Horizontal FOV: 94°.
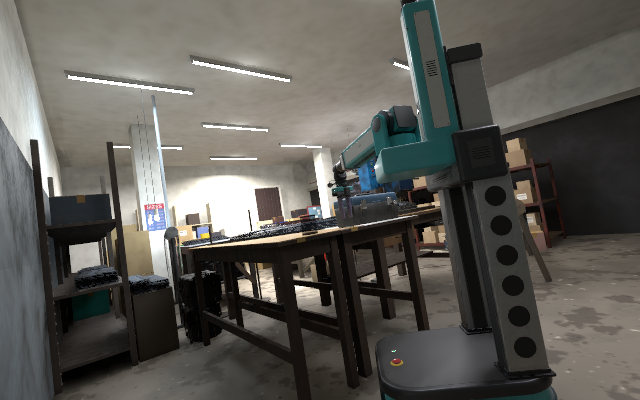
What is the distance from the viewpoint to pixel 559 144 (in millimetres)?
4668

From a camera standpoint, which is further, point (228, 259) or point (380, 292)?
point (380, 292)

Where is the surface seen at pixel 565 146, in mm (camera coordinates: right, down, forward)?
(3754, -818, 4613)

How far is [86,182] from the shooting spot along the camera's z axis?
6273 mm

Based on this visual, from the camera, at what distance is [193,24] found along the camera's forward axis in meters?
2.629

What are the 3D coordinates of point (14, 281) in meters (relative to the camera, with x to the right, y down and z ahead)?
(-1.246, 0.332, 1.230)

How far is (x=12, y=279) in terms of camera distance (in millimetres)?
1200

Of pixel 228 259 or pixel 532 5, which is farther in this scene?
pixel 532 5

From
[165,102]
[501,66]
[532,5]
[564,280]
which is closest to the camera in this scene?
[564,280]

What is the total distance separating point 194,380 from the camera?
1.847 metres

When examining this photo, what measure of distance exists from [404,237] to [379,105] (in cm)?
396.6

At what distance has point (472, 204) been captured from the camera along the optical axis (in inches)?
39.84

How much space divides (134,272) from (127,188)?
4.051 m

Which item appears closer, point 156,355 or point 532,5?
point 156,355

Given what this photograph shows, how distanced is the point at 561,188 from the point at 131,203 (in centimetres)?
820.5

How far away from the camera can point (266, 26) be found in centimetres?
280.6

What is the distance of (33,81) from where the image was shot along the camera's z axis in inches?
111.04

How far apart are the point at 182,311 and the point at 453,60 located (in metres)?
2.868

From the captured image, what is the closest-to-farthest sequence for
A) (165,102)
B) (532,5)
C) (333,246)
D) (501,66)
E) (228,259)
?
(333,246) < (228,259) < (532,5) < (165,102) < (501,66)

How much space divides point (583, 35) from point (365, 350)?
4.991 meters

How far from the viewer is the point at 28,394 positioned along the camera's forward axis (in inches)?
49.75

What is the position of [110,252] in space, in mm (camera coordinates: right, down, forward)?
(-2258, 566, 3252)

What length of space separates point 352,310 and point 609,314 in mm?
1624
